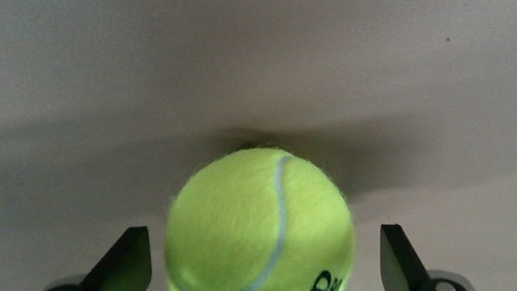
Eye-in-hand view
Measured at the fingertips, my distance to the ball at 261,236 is 1.7 in.
